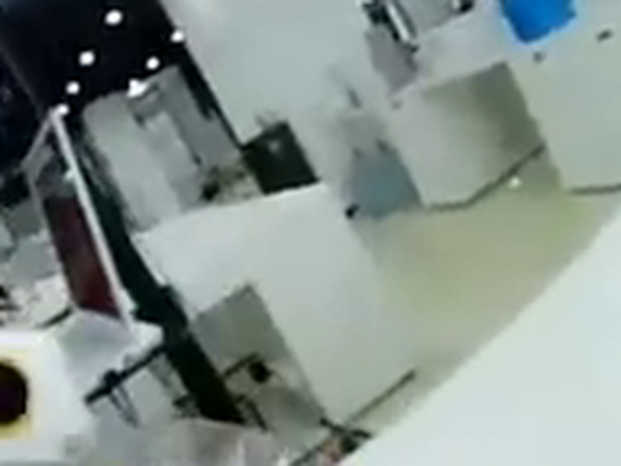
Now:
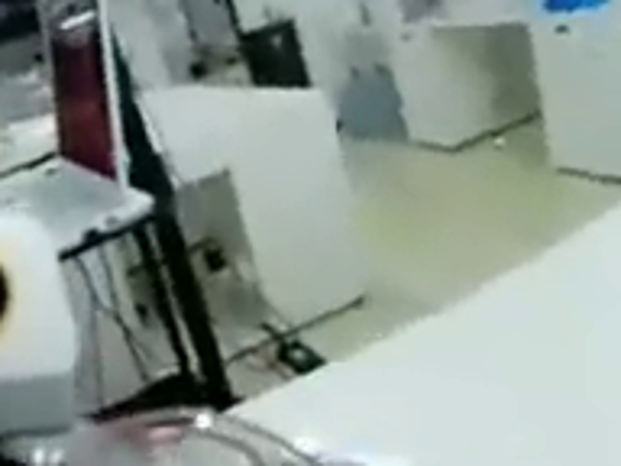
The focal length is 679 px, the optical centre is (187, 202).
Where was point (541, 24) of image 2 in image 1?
[519, 57]
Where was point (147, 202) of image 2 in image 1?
[156, 334]
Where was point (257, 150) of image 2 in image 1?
[269, 258]
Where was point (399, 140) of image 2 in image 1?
[415, 209]
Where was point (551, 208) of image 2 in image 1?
[567, 232]
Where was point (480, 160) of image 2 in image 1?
[496, 205]
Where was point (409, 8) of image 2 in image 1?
[392, 78]
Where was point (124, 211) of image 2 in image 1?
[136, 348]
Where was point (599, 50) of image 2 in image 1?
[580, 65]
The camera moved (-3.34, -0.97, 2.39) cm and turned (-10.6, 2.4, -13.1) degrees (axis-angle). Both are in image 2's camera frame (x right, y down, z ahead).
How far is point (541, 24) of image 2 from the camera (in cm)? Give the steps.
In image 1: (519, 57)
Lens distortion: too large to triangulate
Depth by eye ~ 259.1 cm
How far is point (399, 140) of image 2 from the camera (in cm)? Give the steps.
In image 1: (415, 209)
Lens distortion: too large to triangulate
Depth by eye ~ 411.9 cm
